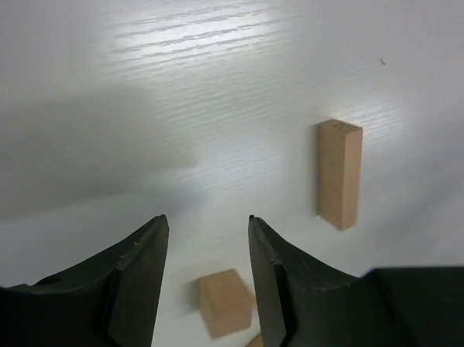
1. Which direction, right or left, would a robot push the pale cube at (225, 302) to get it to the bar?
Right
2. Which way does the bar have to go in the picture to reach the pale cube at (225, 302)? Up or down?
Down
